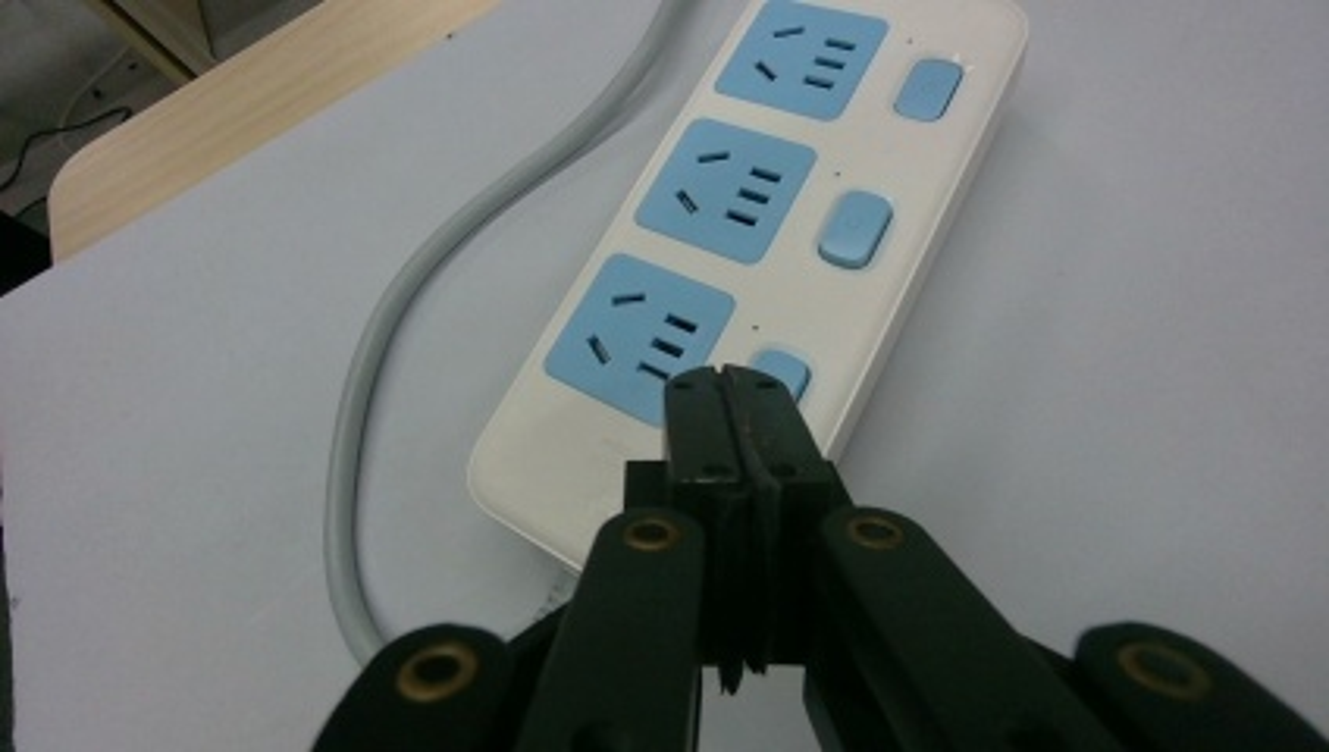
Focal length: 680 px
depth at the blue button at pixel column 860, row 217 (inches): 5.9
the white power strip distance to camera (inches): 6.0
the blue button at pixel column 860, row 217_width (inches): 0.5
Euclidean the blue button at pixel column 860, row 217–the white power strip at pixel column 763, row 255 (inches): 0.9
